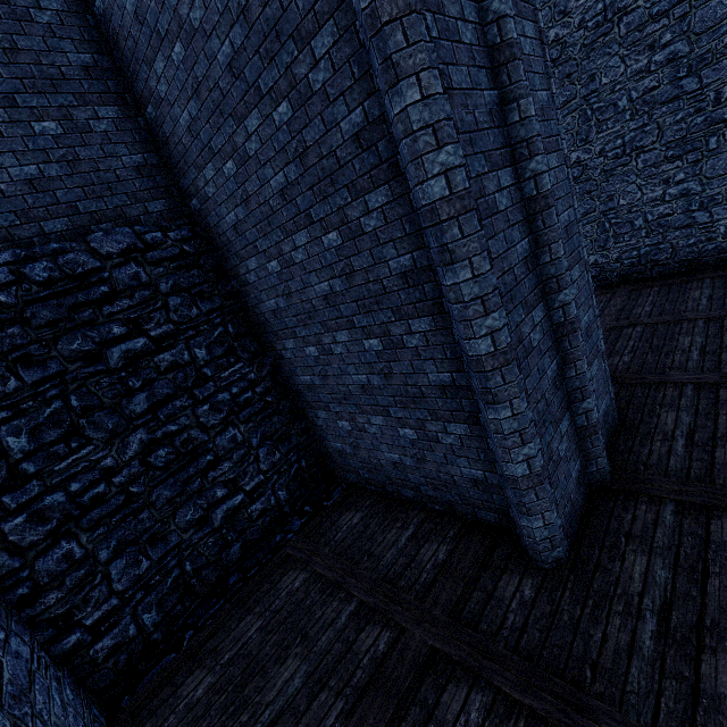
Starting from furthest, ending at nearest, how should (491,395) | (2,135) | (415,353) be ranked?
(2,135), (415,353), (491,395)

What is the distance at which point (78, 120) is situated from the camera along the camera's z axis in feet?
18.4

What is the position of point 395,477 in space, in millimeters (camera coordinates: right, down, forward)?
(565, 1992, 6344)

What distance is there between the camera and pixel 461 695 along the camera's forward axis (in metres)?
3.56

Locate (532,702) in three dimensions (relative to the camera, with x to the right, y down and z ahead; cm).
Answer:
(153, 307, 329)

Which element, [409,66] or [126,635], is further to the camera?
[126,635]

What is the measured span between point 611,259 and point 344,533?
12497mm

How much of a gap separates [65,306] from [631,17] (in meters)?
14.7

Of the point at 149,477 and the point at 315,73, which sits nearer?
the point at 315,73

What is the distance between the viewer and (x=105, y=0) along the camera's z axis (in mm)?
5418

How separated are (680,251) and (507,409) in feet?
38.5

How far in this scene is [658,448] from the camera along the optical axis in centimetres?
544

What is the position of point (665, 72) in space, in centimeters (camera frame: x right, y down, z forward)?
(803, -776, 968)

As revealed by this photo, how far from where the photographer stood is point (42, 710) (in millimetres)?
3510

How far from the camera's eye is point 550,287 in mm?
4289

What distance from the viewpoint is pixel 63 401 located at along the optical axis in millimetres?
5004

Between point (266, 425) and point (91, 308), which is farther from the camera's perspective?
point (266, 425)

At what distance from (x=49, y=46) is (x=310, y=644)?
364 inches

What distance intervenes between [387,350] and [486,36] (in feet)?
11.3

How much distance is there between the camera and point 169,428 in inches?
228

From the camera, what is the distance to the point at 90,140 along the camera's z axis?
225 inches

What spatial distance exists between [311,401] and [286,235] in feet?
10.3

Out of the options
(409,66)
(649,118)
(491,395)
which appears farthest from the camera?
(649,118)
